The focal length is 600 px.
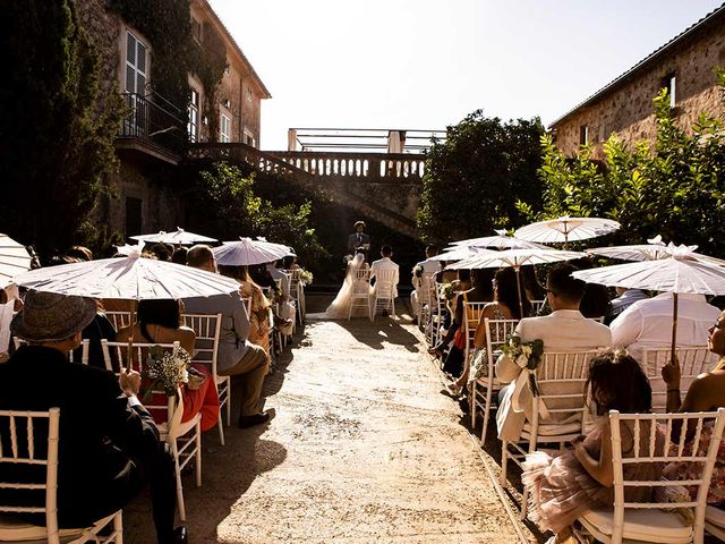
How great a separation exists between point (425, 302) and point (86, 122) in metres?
6.37

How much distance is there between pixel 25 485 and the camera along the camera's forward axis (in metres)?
2.22

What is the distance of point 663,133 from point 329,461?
15.6 ft

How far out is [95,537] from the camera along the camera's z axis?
2.57m

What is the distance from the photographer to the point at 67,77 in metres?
8.88

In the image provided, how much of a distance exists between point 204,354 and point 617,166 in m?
4.79

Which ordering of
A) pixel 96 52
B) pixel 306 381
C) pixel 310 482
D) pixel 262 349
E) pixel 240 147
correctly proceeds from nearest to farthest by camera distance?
pixel 310 482, pixel 262 349, pixel 306 381, pixel 96 52, pixel 240 147

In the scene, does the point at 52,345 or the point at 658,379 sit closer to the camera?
the point at 52,345

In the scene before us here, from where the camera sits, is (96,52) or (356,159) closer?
(96,52)

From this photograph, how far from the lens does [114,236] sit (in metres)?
10.3

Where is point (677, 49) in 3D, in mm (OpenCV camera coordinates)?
(7198, -5079, 13742)

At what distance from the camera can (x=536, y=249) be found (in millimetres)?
5168

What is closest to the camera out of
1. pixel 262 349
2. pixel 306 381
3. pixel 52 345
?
pixel 52 345

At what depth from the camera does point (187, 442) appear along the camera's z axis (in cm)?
409

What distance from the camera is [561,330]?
12.0 feet

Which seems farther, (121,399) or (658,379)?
(658,379)

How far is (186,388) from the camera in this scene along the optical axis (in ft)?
12.7

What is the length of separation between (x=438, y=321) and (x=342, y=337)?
7.41 ft

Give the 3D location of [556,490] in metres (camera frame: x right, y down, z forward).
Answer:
(0.87, 0.98, 2.71)

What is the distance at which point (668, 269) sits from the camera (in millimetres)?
3043

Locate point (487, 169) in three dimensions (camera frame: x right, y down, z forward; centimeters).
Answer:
(293, -240, 1409)

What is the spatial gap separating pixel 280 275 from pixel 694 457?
7.44m

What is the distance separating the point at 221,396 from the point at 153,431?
2768mm
